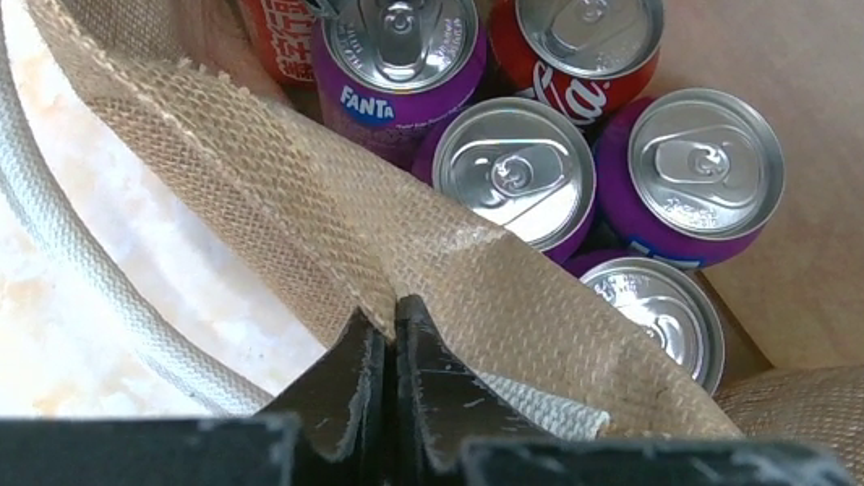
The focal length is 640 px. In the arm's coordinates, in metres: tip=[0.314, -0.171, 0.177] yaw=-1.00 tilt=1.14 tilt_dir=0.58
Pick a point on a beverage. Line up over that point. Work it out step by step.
Beverage: at (509, 157)
Spot straight below the gripper: (400, 361)
Offset right in the image: about 0.037 m
Offset up in the image: about 0.058 m
Image right, in the arm's axes = (cos(yaw), sin(yaw)) = (cos(-1.00), sin(-1.00)) = (0.540, -0.841)
Image up, in the arm's axes = (-sin(yaw), cos(yaw)) = (0.841, 0.540)
Move = offset right * image right + offset up * image up = 0.037 * (0.540, -0.841) + 0.058 * (0.841, 0.540) = (0.069, 0.000) m
New position = tip + move = (0.314, -0.171) + (0.069, 0.000) = (0.383, -0.171) m
Distance to move = sqrt(0.069^2 + 0.000^2) = 0.069 m
Lined up to begin with (within 0.02 m)? 0.069 >= 0.02, so no
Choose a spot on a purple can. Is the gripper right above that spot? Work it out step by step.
Purple can: at (691, 166)
Spot straight below the gripper: (400, 361)
Offset right in the image: about 0.098 m
Offset up in the image: about 0.057 m
Image right, in the arm's axes = (cos(yaw), sin(yaw)) = (cos(-1.00), sin(-1.00)) = (0.540, -0.841)
Image up, in the arm's axes = (-sin(yaw), cos(yaw)) = (0.841, 0.540)
Move = offset right * image right + offset up * image up = 0.098 * (0.540, -0.841) + 0.057 * (0.841, 0.540) = (0.101, -0.052) m
New position = tip + move = (0.314, -0.171) + (0.101, -0.052) = (0.415, -0.223) m
Distance to move = sqrt(0.101^2 + (-0.052)^2) = 0.114 m
Lined up (within 0.02 m)? 0.114 >= 0.02, so no
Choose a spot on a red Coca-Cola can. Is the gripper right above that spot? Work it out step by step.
Red Coca-Cola can: at (574, 28)
Spot straight below the gripper: (400, 361)
Offset right in the image: about 0.062 m
Offset up in the image: about 0.105 m
Image right, in the arm's axes = (cos(yaw), sin(yaw)) = (cos(-1.00), sin(-1.00)) = (0.540, -0.841)
Image up, in the arm's axes = (-sin(yaw), cos(yaw)) = (0.841, 0.540)
Move = offset right * image right + offset up * image up = 0.062 * (0.540, -0.841) + 0.105 * (0.841, 0.540) = (0.122, 0.005) m
New position = tip + move = (0.314, -0.171) + (0.122, 0.005) = (0.436, -0.166) m
Distance to move = sqrt(0.122^2 + 0.005^2) = 0.122 m
Lined up (within 0.02 m)? 0.122 >= 0.02, so no
